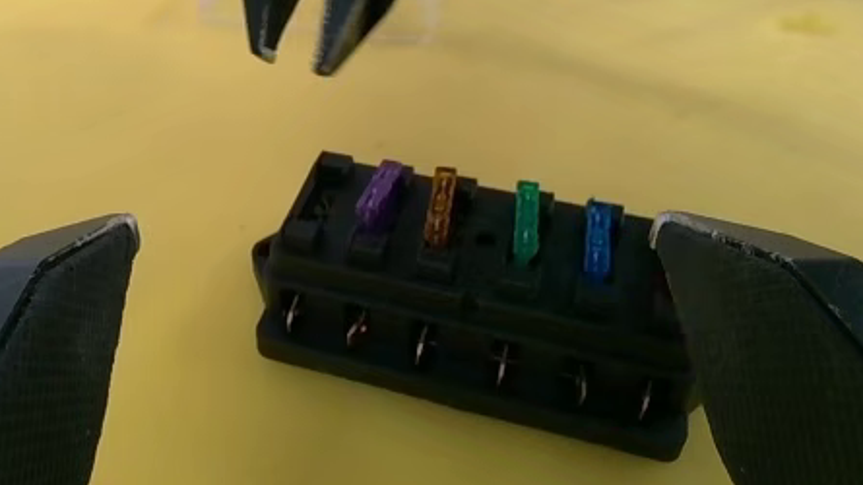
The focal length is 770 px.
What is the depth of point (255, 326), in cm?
18.9
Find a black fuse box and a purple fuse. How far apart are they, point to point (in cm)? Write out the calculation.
Black fuse box: at (538, 344), depth ≈ 15.7 cm
Purple fuse: at (377, 202), depth ≈ 17.2 cm
Offset in the image plane ≈ 4.3 cm
Depth offset = 17.2 - 15.7 = 1.5 cm
Total distance = sqrt(offset in the image plane^2 + depth offset^2) = sqrt(4.3^2 + 1.5^2) = 4.6 cm
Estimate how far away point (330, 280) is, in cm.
17.0
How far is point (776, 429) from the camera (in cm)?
7.5
